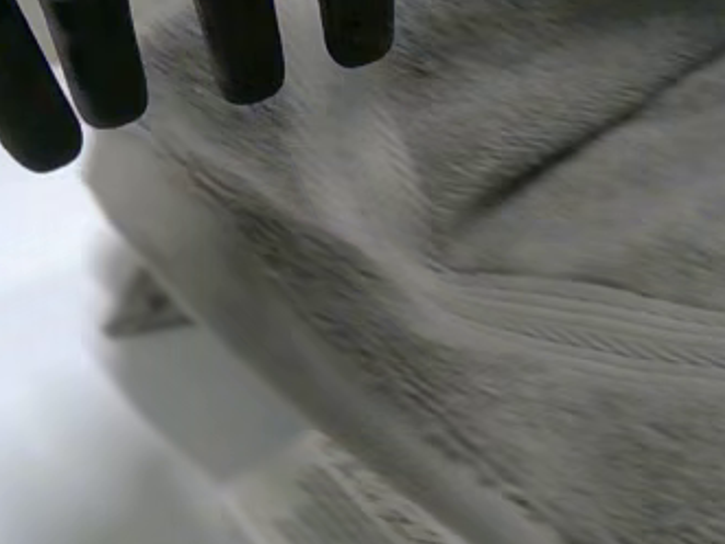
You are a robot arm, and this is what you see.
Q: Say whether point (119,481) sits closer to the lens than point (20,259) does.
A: yes
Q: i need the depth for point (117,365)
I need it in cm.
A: 36.0 centimetres
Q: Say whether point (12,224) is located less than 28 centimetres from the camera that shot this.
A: no
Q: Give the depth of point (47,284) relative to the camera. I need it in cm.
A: 40.5 centimetres
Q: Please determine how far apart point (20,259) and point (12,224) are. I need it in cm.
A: 3.6 centimetres
